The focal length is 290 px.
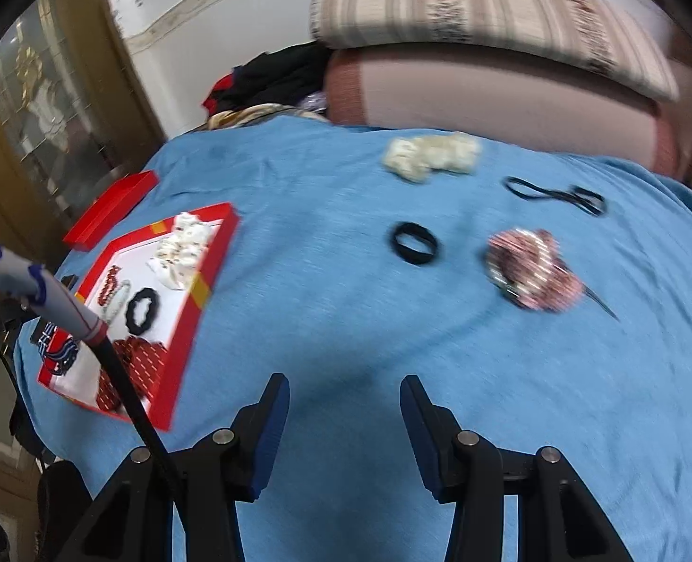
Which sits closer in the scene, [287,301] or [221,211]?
[287,301]

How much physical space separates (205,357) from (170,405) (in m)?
0.053

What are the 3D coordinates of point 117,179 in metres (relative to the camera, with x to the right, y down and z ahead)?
(-0.893, -0.427, 0.830)

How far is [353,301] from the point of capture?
0.236m

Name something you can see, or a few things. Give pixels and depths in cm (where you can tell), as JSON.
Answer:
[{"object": "thin black tie", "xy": [557, 195]}, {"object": "pink hairpiece", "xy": [530, 268], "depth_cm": 19.1}, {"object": "black band", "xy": [414, 243]}, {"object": "cream scrunchie", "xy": [431, 157], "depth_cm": 32.5}, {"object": "blue cover", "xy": [348, 334], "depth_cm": 21.5}]

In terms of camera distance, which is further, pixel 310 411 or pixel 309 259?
pixel 309 259

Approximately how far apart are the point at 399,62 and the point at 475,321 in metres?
0.499

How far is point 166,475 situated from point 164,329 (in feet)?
0.767

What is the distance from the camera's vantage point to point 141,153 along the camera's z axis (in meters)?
0.901

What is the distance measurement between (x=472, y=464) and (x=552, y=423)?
13.8 centimetres

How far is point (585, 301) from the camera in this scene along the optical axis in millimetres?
192

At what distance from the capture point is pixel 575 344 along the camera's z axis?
0.172m

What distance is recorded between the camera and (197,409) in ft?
0.619

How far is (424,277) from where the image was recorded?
240mm

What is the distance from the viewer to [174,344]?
0.206 metres

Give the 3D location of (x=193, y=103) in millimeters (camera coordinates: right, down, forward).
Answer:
(-613, -744, 908)

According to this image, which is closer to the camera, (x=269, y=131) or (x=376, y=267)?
(x=376, y=267)

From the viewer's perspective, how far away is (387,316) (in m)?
0.221
